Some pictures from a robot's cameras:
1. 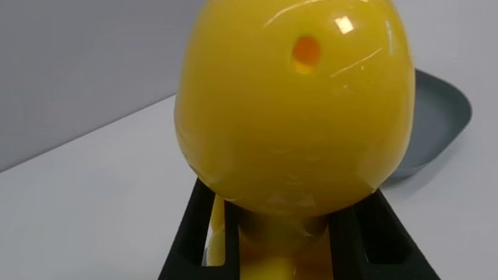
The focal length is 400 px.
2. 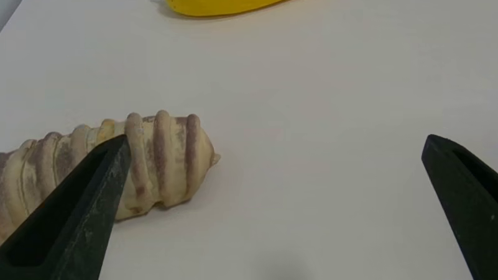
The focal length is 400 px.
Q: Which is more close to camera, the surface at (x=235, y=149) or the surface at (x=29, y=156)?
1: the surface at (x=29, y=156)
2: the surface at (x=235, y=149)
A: 1
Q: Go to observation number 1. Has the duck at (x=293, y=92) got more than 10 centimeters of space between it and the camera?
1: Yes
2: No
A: 2
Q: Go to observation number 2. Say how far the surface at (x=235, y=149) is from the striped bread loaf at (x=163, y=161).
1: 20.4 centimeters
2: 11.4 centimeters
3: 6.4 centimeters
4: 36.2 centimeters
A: 3
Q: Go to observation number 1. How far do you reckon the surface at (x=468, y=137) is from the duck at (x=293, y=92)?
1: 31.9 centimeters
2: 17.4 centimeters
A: 1
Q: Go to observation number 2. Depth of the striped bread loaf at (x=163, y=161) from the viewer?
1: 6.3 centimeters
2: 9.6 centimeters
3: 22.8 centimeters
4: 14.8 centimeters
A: 3
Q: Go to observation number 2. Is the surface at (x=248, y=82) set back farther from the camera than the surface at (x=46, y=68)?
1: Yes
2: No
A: 2
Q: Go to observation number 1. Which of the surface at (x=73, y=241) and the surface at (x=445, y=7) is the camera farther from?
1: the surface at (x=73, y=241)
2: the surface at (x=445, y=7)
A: 2
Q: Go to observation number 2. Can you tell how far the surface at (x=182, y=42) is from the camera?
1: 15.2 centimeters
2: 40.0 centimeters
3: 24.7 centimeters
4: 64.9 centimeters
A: 2
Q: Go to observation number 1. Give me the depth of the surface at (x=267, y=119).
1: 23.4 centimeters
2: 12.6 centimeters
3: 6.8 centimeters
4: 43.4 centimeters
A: 3
